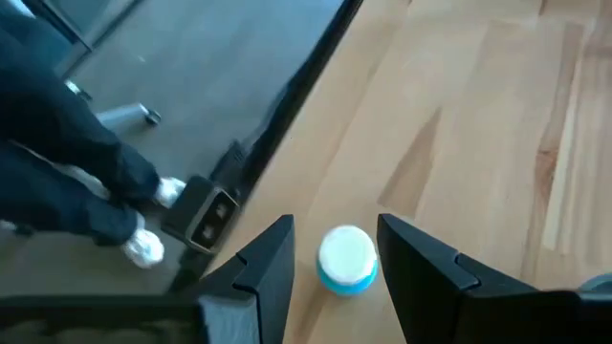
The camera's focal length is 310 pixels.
How far off is the small jar at pixel (348, 258) from whoever took this picture, in inches? Leave out the unit.
=> 5.7
How far off is the surface at (207, 54) from whoever took this picture, in inches? Leave out the unit.
=> 59.0
How far off is the surface at (441, 24) from whoever took this picture, in inches? Leave out the unit.
=> 13.2
